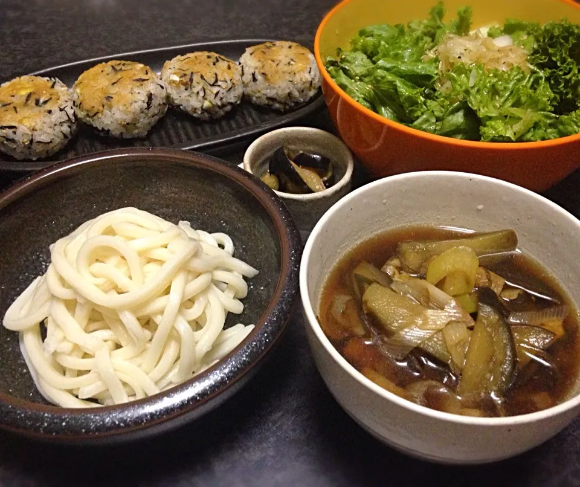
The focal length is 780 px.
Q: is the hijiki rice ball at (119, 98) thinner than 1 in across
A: No
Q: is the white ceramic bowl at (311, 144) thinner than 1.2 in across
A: No
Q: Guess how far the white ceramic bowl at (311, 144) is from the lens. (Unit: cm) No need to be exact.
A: 51 cm
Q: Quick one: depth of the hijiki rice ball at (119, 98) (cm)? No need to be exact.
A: 53 cm
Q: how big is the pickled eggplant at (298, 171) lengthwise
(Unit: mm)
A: 42 mm
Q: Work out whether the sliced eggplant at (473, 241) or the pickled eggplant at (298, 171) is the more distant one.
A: The pickled eggplant
